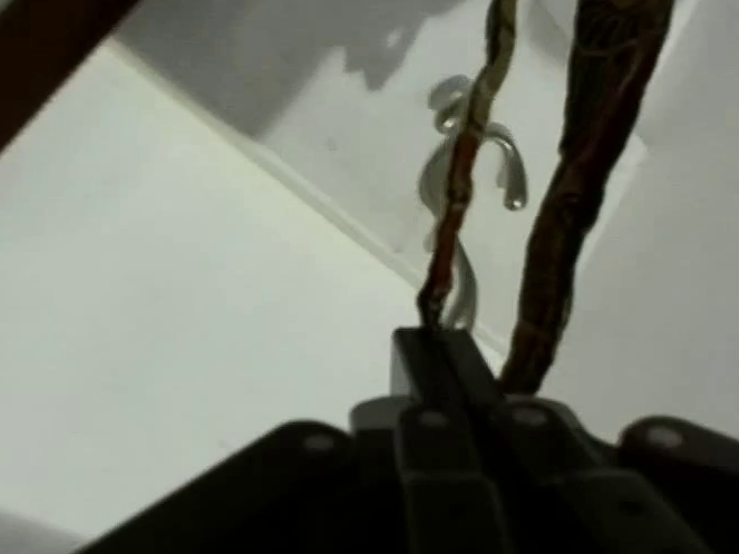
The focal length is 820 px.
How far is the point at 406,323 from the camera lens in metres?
0.405

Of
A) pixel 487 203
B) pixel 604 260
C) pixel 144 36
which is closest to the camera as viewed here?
pixel 144 36

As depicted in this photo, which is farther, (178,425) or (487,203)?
(487,203)

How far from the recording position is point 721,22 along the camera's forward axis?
0.455 m

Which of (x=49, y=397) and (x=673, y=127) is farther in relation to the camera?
(x=673, y=127)

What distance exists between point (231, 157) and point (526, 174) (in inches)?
5.69

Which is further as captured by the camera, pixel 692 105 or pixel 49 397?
pixel 692 105

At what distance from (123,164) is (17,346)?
76 millimetres

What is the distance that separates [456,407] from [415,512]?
0.122 feet

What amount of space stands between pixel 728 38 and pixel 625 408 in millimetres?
204

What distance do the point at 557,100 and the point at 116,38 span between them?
8.75 inches

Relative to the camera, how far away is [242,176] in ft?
1.066

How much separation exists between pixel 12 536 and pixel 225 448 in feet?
0.309

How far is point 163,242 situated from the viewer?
310mm

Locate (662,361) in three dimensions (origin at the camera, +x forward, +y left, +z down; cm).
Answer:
(39.8, -13.6, 4.0)

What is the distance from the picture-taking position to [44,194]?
10.87 inches

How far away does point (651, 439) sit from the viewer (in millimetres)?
124

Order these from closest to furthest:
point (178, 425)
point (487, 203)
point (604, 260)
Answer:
point (178, 425) < point (487, 203) < point (604, 260)

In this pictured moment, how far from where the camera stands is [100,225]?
0.292 metres

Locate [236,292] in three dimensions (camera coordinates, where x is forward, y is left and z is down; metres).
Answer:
(0.337, 0.056, 0.007)

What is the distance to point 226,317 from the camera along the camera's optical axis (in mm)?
337

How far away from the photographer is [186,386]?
0.332 m

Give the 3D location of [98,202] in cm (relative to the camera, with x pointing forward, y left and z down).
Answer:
(29.0, 9.9, -2.7)
